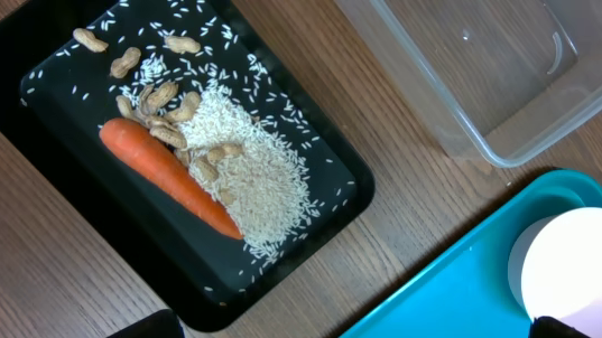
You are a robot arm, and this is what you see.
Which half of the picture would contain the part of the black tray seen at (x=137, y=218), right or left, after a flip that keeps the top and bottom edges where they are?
Right
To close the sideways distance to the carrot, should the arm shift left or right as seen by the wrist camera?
Left
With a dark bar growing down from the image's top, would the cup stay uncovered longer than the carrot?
Yes
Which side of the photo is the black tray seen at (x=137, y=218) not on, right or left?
Right
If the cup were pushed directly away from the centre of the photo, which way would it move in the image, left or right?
Right
